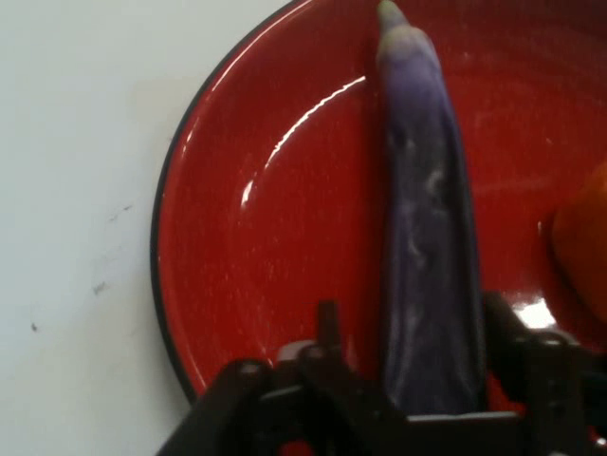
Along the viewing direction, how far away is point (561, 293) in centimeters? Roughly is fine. 22 cm.
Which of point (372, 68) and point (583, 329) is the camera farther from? Point (372, 68).
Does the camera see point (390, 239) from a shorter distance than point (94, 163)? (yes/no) Yes.
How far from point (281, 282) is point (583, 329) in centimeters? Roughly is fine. 12 cm.
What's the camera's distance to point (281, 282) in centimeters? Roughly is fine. 23 cm.
